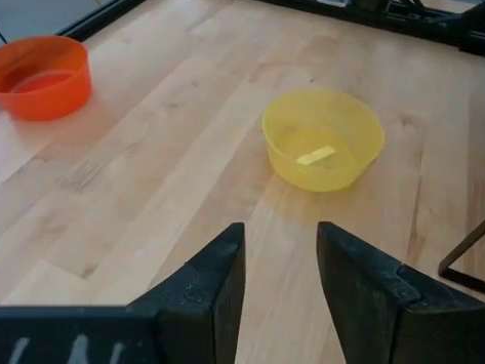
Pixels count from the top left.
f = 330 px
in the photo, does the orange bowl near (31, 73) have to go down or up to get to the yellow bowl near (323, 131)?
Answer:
down
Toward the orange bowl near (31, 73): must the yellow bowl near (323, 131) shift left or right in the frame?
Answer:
left
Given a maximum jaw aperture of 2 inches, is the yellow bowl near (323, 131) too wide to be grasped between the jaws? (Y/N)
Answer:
Y
